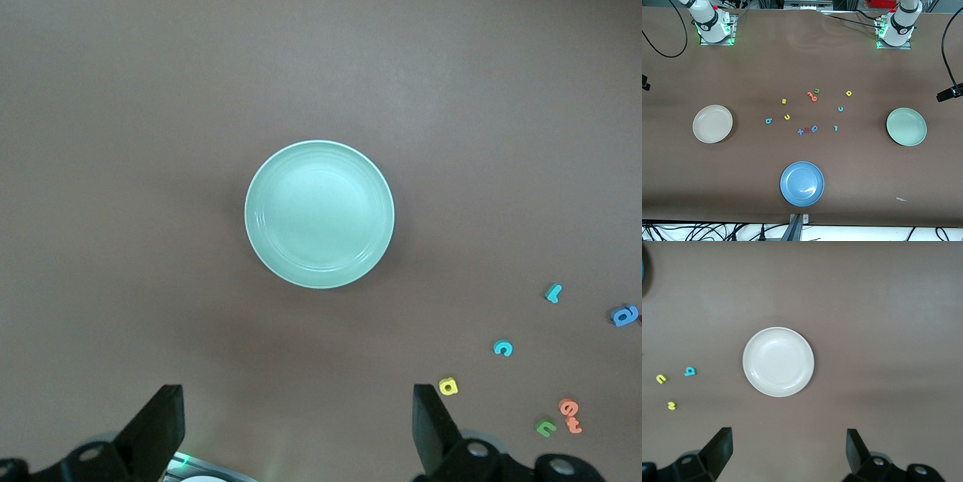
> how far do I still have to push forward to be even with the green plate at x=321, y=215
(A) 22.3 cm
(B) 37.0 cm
(B) 37.0 cm
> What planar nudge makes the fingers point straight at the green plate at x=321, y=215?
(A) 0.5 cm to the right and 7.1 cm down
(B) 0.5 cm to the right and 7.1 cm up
(B) 0.5 cm to the right and 7.1 cm up
